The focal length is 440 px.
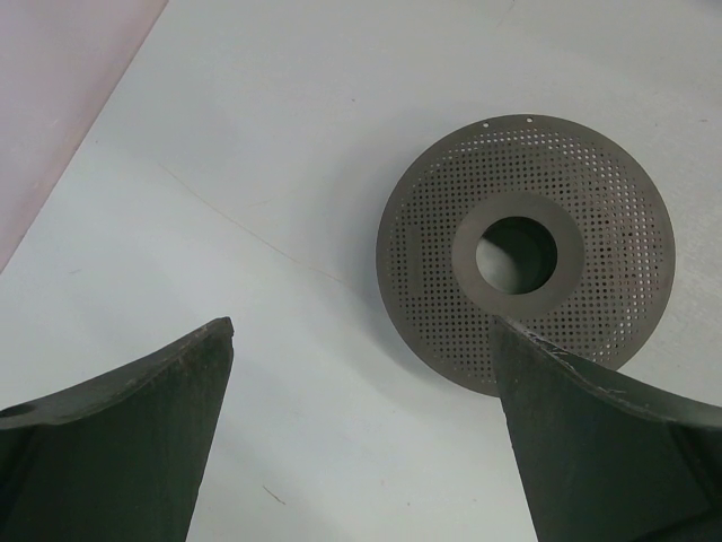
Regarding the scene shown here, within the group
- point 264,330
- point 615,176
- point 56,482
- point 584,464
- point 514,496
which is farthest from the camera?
point 264,330

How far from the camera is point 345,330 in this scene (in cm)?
39.7

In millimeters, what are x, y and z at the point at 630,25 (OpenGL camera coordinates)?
(219, 206, -361)

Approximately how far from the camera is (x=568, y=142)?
0.303 m

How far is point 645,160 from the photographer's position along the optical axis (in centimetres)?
35.3

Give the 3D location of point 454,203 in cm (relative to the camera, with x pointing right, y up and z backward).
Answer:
(6.4, 5.1, -31.8)

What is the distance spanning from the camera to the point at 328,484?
0.393m

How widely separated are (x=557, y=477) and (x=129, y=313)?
0.447 metres

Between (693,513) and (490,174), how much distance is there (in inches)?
10.90

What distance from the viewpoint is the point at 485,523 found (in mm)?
364

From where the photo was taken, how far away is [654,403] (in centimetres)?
7.7

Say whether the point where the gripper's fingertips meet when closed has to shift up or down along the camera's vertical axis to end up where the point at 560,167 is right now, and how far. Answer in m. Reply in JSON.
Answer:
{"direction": "up", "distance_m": 0.092}

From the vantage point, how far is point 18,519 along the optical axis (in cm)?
6.2

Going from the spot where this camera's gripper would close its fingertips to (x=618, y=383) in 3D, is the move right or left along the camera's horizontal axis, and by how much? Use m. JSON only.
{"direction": "right", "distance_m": 0.054}

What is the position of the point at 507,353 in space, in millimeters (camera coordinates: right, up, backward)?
(43, -24, -132)

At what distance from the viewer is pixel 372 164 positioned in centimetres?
40.0

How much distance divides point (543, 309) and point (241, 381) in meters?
0.275

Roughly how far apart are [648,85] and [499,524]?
380 millimetres

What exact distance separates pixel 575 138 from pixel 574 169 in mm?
22

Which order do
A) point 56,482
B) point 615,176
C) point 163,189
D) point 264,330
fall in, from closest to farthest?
point 56,482 → point 615,176 → point 264,330 → point 163,189

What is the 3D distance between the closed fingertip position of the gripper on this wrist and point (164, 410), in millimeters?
68

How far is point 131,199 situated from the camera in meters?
0.451

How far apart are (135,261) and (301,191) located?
0.618 feet

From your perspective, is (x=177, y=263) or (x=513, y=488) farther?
(x=177, y=263)

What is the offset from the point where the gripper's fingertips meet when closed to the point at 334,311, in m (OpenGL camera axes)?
(-0.026, -0.015, -0.251)

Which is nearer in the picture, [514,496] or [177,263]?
[514,496]

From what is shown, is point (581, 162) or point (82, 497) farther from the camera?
point (581, 162)
